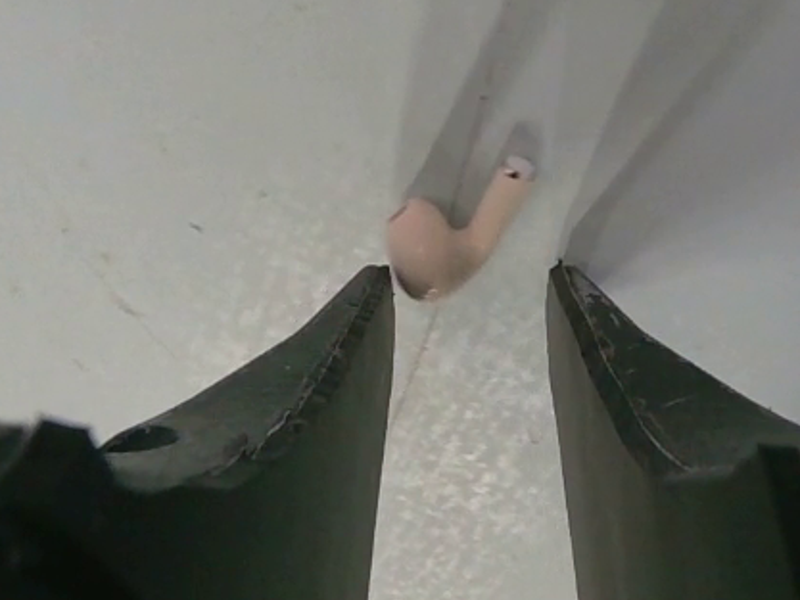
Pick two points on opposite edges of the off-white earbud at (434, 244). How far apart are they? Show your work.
True size ≈ 2.6 cm
Opposite edges: (389, 264), (517, 210)
Apparent size = √((517 - 389)² + (264 - 210)²) = 139 px
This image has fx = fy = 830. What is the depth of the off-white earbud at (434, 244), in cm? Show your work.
Depth = focal length · true size / apparent size = 830 · 2.6 / 139 = 15.5 cm
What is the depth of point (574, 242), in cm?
14.5
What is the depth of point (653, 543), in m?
0.063
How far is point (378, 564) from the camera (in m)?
0.208
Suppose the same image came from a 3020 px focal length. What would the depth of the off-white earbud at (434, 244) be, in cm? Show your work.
Depth = focal length · true size / apparent size = 3020 · 2.6 / 139 = 56.5 cm
